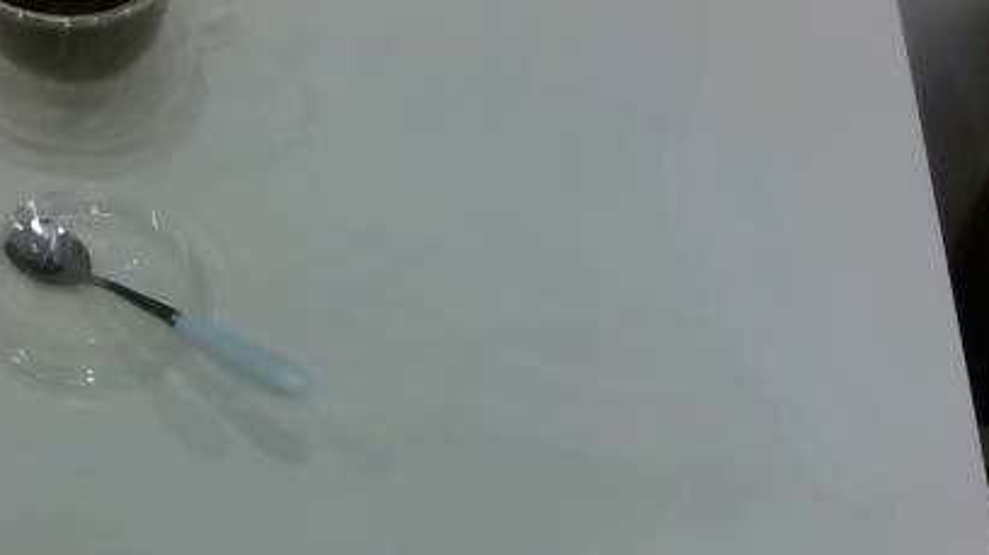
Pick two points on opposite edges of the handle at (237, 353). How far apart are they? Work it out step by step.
Actual size ~ 5.5 cm
Edge pixels: (176, 323), (307, 388)
Size in the image = sqrt((307 - 176)**2 + (388 - 323)**2) = 146 px
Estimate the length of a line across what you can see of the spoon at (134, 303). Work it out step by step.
Actual size ~ 12.4 cm
Edge pixels: (13, 230), (288, 397)
Size in the image = sqrt((288 - 13)**2 + (397 - 230)**2) = 322 px
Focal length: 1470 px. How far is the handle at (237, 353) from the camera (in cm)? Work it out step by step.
Distance = focal length * actual size / size in the image = 1470 * 5.5 / 146 = 55.4 cm
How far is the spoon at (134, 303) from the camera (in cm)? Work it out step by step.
Distance = focal length * actual size / size in the image = 1470 * 12.4 / 322 = 56.6 cm
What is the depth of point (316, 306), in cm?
56.8
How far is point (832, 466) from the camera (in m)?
0.554
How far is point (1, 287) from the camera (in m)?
0.557
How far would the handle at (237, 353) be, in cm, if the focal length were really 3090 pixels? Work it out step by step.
Distance = focal length * actual size / size in the image = 3090 * 5.5 / 146 = 116.4 cm
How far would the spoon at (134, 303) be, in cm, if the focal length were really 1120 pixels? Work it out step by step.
Distance = focal length * actual size / size in the image = 1120 * 12.4 / 322 = 43.1 cm
